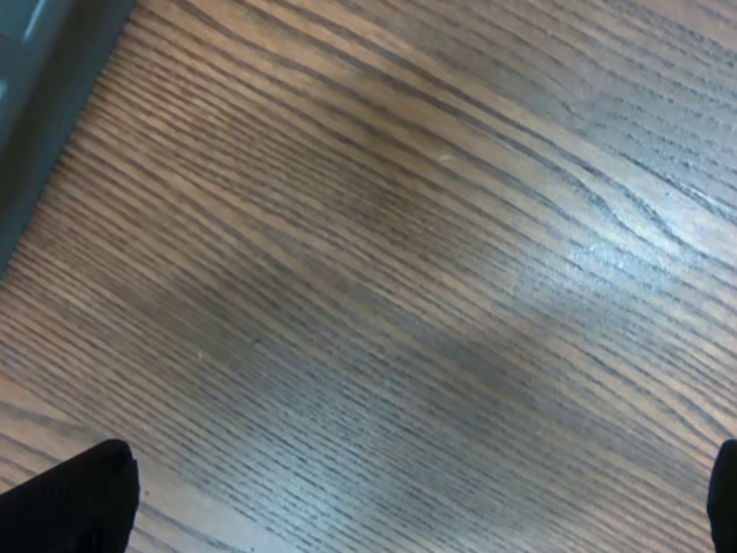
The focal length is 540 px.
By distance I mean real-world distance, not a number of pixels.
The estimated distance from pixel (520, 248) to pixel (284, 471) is 0.107 meters.
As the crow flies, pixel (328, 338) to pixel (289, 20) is 0.099 meters.
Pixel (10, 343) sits 0.198 meters from the camera.
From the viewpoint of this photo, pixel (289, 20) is 0.169 meters away.
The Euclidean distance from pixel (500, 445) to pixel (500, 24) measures 0.129 meters.
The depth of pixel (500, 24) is 0.157 meters.
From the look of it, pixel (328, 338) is 0.177 meters from the camera.
